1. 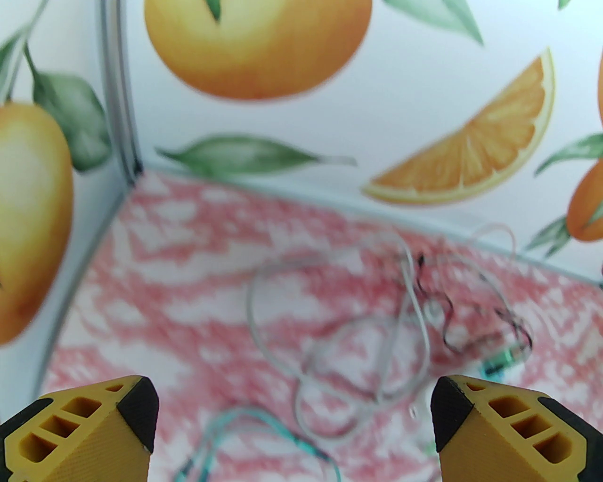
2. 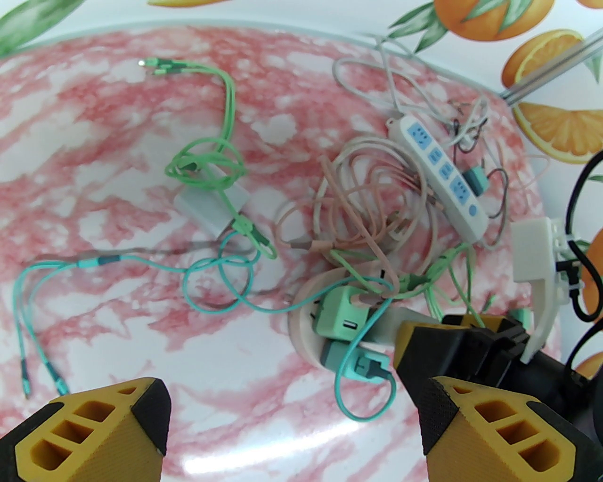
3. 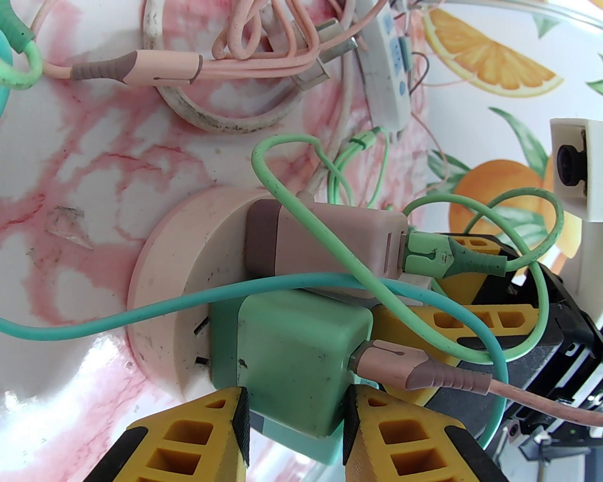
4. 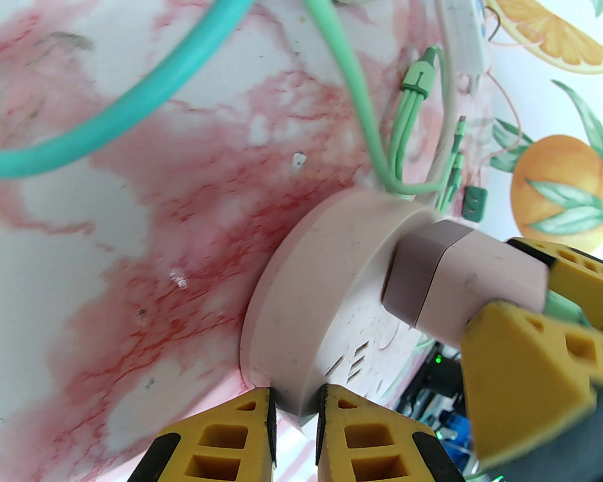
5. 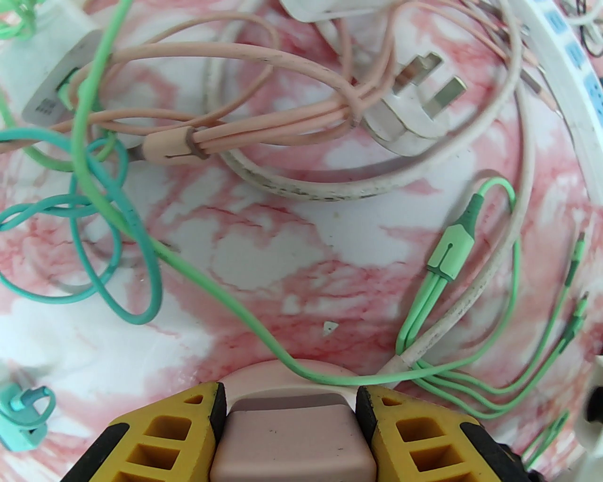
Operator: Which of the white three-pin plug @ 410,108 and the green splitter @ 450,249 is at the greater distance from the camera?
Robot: the green splitter
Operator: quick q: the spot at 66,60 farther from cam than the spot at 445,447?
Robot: yep
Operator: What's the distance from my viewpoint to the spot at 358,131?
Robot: 123 mm
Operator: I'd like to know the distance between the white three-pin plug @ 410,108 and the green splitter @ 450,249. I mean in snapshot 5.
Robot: 62 mm
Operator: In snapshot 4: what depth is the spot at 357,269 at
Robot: 80 mm
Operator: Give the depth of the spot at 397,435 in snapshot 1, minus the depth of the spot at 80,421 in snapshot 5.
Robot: 172 mm
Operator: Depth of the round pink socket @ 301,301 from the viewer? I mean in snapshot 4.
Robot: 82 mm
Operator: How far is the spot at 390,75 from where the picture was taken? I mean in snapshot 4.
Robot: 128 mm
